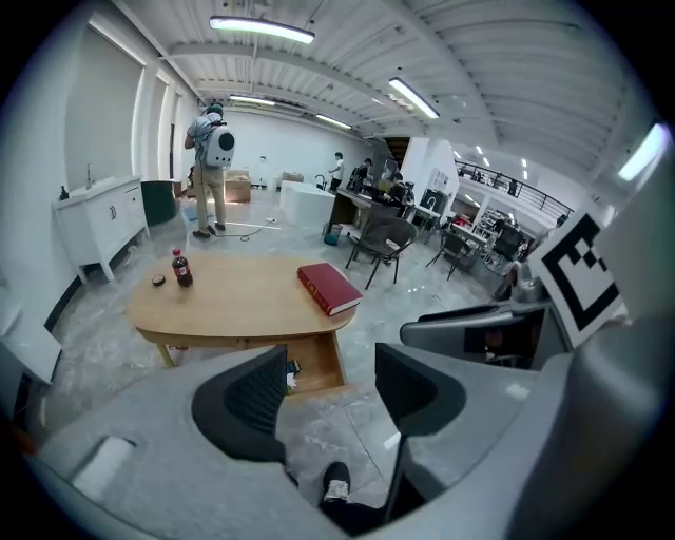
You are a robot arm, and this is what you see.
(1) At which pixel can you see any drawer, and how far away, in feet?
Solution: (316, 363), 2 feet
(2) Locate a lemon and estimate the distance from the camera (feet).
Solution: There isn't a lemon in this view.
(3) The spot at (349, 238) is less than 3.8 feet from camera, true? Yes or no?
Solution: No.
